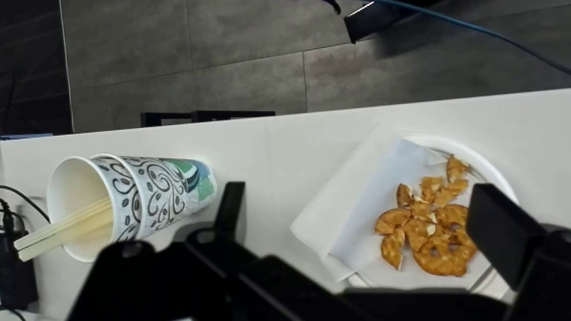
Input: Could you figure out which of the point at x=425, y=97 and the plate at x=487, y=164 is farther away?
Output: Comparing how far the point at x=425, y=97 and the plate at x=487, y=164 are from the camera, the farther is the point at x=425, y=97.
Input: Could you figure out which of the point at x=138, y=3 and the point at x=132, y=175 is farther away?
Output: Comparing how far the point at x=138, y=3 and the point at x=132, y=175 are from the camera, the farther is the point at x=138, y=3.
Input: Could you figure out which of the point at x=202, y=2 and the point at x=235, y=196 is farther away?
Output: Comparing how far the point at x=202, y=2 and the point at x=235, y=196 are from the camera, the farther is the point at x=202, y=2.
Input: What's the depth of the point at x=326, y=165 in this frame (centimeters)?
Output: The point at x=326, y=165 sits 38.3 cm from the camera.
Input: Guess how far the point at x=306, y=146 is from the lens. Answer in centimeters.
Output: The distance between the lens and the point at x=306, y=146 is 39.2 cm.
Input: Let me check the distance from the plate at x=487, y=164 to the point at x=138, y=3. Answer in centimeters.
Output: distance from the plate at x=487, y=164 to the point at x=138, y=3 is roughly 179.5 cm
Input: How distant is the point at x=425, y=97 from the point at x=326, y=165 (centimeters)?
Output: Going straight from the point at x=326, y=165 to the point at x=425, y=97 covers 93.3 cm.
